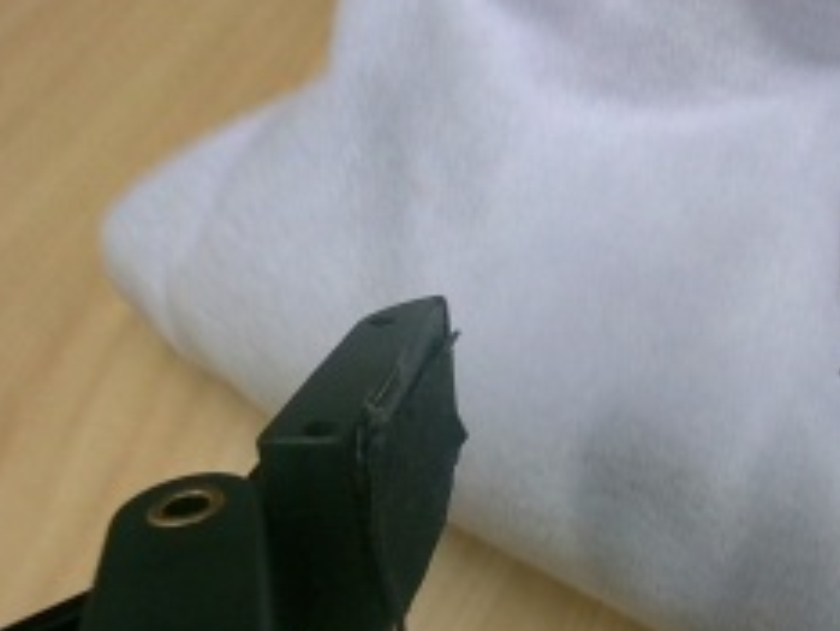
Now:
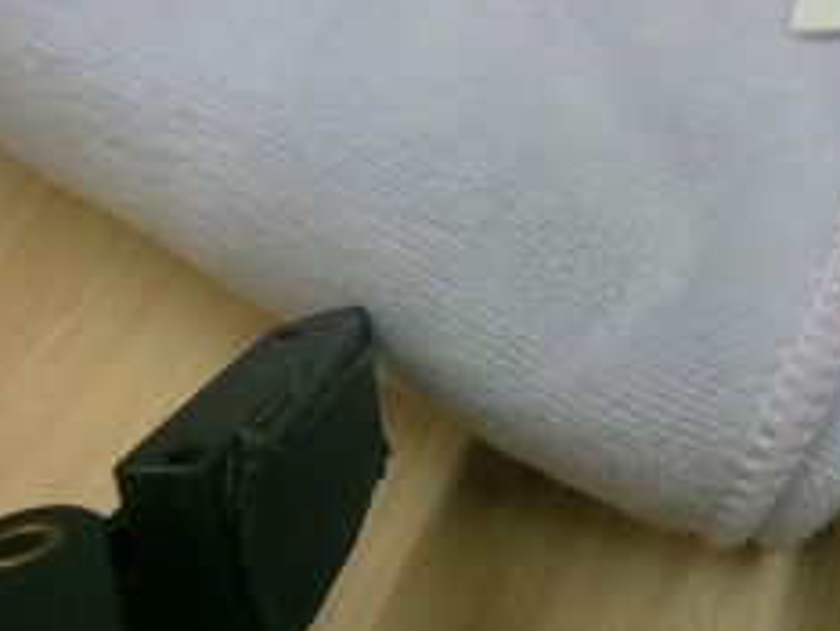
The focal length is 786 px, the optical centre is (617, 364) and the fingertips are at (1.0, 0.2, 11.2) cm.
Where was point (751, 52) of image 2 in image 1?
[815, 324]
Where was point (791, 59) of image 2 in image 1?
out of view
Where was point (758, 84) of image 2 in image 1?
[822, 348]
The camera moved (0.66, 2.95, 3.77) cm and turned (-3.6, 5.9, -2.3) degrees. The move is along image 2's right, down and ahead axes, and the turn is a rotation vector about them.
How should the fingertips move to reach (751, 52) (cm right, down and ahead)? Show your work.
Same point in image 1: (815, 324)
Lens distortion: small
Corrected for the turn = (815, 324) rotated by (3.6, -5.9, 2.3) degrees = (734, 282)
Parallax in y = 282 − 52 = 230 px
Pixels from centre = 282 − 364 = -82 px
Depth = (focal length × move down − pixels from centre × move ahead) ÷ parallax = (786 × 2.95 − (-82) × 3.77) ÷ 230 = (2318.7 − (-309.14)) ÷ 230 = 2627.84 ÷ 230 = 11.4 cm
Right of the camera = (x − centre x) × depth ÷ focal length = (751 − 617) × 11.4 ÷ 786 = 1.9 cm
Down from the camera = (y − centre y) × depth ÷ focal length = (52 − 364) × 11.4 ÷ 786 = -4.5 cm
From the fingertips = (right, down, depth) − fingertips = (1.9, -4.5, 11.4) − (1.0, 0.2, 11.2) = (0.9, -4.7, 0.2) cm
Would closing now pinch that exact spot? no
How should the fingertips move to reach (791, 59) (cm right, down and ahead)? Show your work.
Same point in image 1: out of view, so can't triangulate
Estimated depth ≈ 12.0 cm
Right of the camera = (x − centre x) × depth ÷ focal length = (791 − 617) × 12.0 ÷ 786 = 2.7 cm
Down from the camera = (y − centre y) × depth ÷ focal length = (59 − 364) × 12.0 ÷ 786 = -4.7 cm
From the fingertips = (right, down, depth) − fingertips = (2.7, -4.7, 12.0) − (1.0, 0.2, 11.2) = (1.7, -4.9, 0.8) cm
Would closing now pinch that exact spot? no
